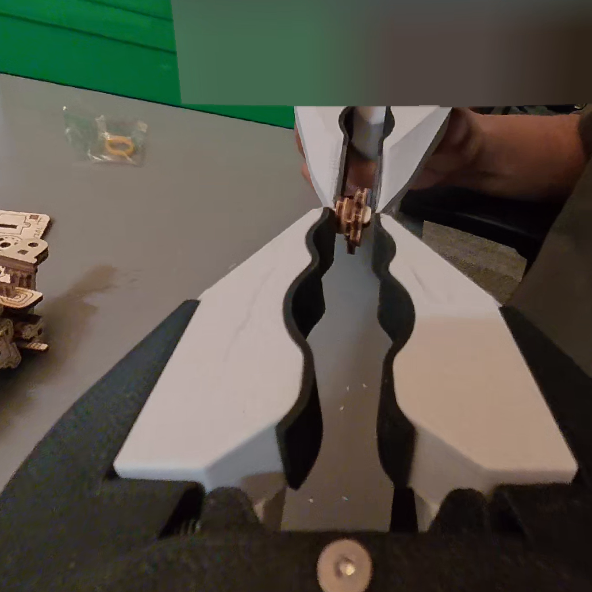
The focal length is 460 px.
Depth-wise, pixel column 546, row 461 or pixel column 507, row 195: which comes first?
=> Pixel column 546, row 461.
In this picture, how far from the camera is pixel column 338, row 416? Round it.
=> 23 centimetres.
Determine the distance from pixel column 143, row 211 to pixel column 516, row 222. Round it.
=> 28 centimetres.
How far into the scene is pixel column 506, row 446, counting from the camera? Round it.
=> 7 centimetres.
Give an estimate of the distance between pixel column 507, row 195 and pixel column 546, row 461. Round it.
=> 34 centimetres.
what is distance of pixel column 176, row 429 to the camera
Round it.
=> 7 centimetres.
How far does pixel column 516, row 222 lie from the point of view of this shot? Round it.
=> 35 centimetres.
